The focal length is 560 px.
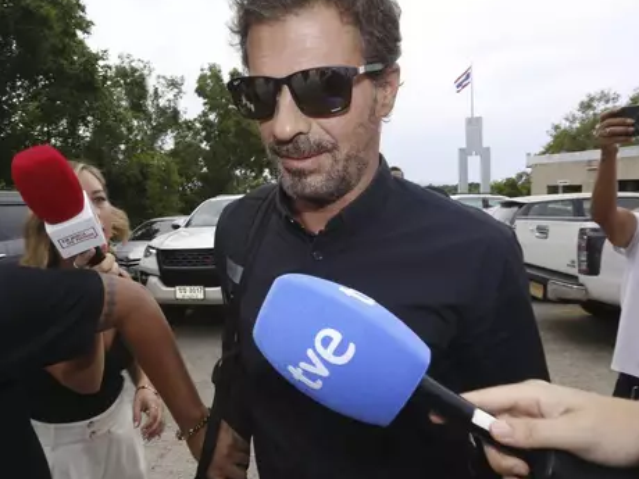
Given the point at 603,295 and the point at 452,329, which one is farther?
the point at 603,295

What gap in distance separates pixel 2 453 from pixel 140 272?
6.12 m

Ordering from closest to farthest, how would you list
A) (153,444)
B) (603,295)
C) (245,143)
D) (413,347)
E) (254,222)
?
(413,347) → (254,222) → (153,444) → (603,295) → (245,143)

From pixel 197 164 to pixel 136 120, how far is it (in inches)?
161

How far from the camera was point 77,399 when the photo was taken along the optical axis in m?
2.11

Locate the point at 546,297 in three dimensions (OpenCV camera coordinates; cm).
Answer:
(273, 70, 691)

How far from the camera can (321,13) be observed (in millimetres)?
1557

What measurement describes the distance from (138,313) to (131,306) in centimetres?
4

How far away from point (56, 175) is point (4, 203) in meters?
5.26

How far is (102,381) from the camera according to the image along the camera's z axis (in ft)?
7.08

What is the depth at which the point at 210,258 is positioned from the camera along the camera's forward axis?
6747 millimetres

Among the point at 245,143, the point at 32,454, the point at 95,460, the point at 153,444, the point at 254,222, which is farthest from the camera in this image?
the point at 245,143

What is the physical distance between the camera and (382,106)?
172cm

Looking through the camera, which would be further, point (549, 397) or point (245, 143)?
point (245, 143)

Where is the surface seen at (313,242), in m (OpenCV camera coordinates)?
(-0.02, 0.01, 1.63)

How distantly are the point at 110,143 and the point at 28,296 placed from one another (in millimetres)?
18641

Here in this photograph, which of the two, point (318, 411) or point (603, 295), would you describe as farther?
point (603, 295)

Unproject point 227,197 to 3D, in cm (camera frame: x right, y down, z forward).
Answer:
(-138, -62, 832)

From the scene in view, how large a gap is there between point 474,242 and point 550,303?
847 centimetres

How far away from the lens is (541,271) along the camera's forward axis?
7285 mm

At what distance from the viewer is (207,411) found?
164 cm

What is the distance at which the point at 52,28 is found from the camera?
14798 millimetres

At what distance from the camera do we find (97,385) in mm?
2018
